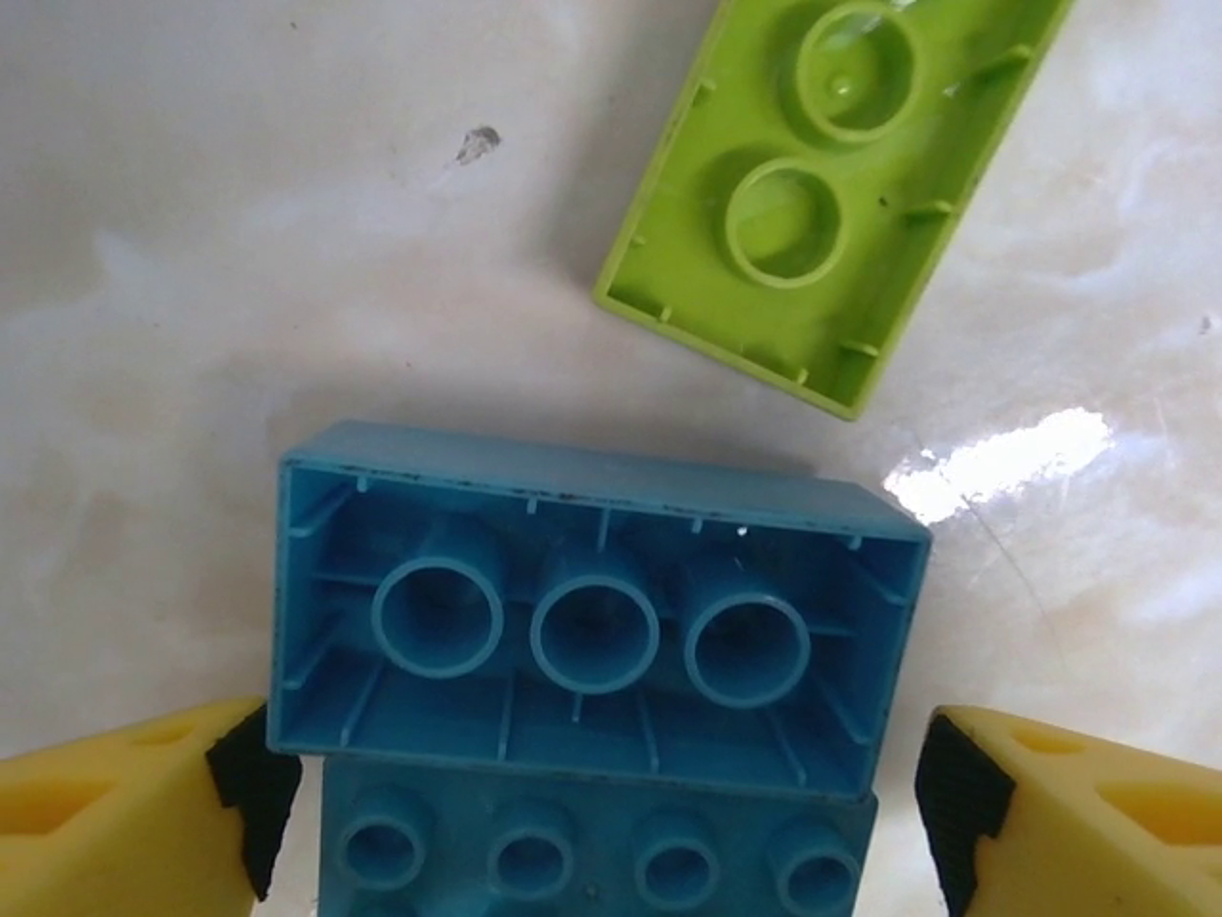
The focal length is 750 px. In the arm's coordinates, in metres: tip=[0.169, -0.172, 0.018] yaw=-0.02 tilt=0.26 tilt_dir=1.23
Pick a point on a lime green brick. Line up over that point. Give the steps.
Lime green brick: at (831, 191)
Spot straight below the gripper: (604, 739)
Error right in the image ≈ 0.023 m
Error up in the image ≈ 0.064 m
Image right, in the arm's axes = (cos(yaw), sin(yaw)) = (cos(-0.02), sin(-0.02)) = (1.000, -0.020)
Image up, in the arm's axes = (-sin(yaw), cos(yaw)) = (0.020, 1.000)
Move = error right × image right + error up × image up = 0.023 × (1.000, -0.020) + 0.064 × (0.020, 1.000) = (0.024, 0.064) m
New position = tip + move = (0.169, -0.172) + (0.024, 0.064) = (0.193, -0.108) m
Distance to move = √(0.024² + 0.064²) = 0.068 m
Lined up before the move (within 0.02 m)? 0.068 ≥ 0.02, so no
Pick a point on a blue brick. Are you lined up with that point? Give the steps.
Blue brick: at (592, 612)
Spot straight below the gripper: (604, 739)
Error right in the image ≈ -0.002 m
Error up in the image ≈ 0.019 m
Image right, in the arm's axes = (cos(yaw), sin(yaw)) = (cos(-0.02), sin(-0.02)) = (1.000, -0.020)
Image up, in the arm's axes = (-sin(yaw), cos(yaw)) = (0.020, 1.000)
Move = error right × image right + error up × image up = -0.002 × (1.000, -0.020) + 0.019 × (0.020, 1.000) = (-0.002, 0.019) m
New position = tip + move = (0.169, -0.172) + (-0.002, 0.019) = (0.167, -0.153) m
Distance to move = √((-0.002)² + 0.019²) = 0.019 m
Lined up (within 0.02 m)? 0.019 < 0.02, so yes
